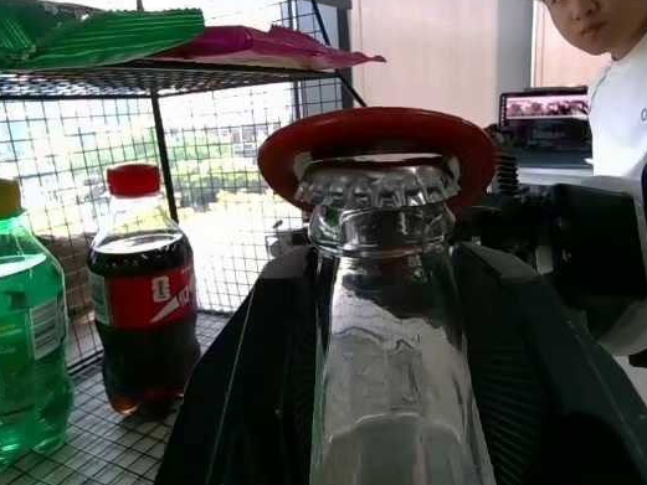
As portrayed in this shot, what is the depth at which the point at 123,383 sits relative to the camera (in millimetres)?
314

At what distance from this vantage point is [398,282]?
92 mm

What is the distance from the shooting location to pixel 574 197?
15.0 cm

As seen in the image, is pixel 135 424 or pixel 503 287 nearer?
pixel 503 287

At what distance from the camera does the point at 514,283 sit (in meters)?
0.080

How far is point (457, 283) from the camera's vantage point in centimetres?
9.6

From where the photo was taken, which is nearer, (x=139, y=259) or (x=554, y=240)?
(x=554, y=240)

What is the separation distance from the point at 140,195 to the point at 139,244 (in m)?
0.029

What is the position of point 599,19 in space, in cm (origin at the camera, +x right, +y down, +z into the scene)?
(51.1, -41.5, 87.6)

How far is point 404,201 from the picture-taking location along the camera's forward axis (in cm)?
8.9

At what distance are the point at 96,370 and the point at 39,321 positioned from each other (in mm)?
127

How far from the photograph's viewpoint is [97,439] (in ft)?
0.991

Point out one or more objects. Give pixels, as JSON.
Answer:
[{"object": "red ring", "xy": [376, 142]}]

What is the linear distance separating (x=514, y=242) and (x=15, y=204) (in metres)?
0.243

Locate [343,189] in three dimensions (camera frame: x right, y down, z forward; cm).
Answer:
(0.4, -1.0, 8.9)

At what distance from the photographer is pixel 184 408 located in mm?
67

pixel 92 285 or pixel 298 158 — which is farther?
pixel 92 285

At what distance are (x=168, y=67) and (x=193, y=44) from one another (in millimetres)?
24
